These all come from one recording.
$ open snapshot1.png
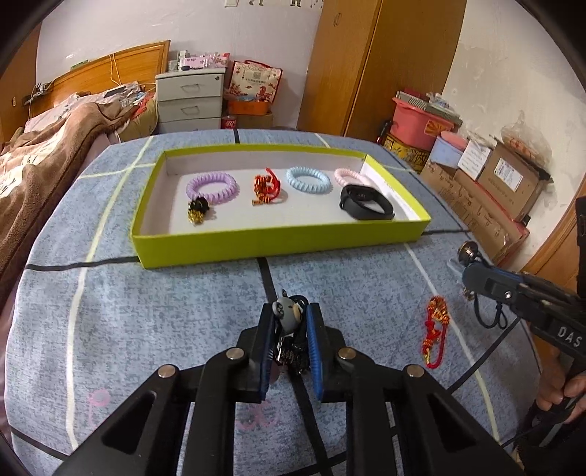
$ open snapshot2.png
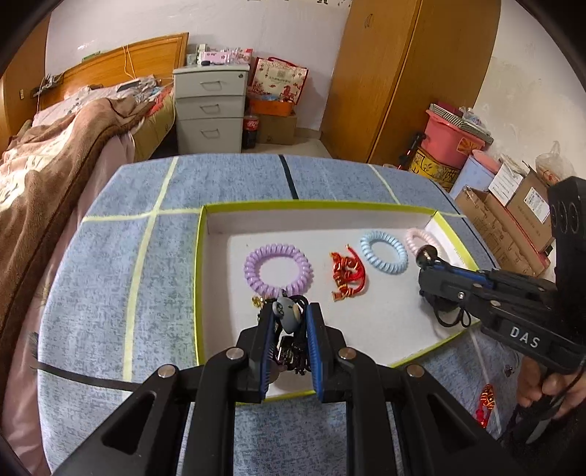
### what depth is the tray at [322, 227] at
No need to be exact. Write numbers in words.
twenty-two centimetres

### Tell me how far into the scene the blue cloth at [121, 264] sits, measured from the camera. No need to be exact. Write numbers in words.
sixteen centimetres

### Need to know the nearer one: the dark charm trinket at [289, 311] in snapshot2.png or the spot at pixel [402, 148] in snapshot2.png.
the dark charm trinket at [289, 311] in snapshot2.png

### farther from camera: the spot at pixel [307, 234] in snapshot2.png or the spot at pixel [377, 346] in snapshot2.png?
the spot at pixel [307, 234] in snapshot2.png

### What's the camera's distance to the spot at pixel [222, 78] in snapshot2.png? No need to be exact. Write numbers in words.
eighty-three centimetres

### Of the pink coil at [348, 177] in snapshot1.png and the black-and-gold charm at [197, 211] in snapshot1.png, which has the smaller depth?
the black-and-gold charm

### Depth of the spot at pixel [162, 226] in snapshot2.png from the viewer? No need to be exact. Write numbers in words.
nineteen centimetres

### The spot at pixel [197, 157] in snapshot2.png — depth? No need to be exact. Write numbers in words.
twenty-eight centimetres

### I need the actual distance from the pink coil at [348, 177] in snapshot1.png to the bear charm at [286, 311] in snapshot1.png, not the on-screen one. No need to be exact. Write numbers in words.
twenty-four centimetres

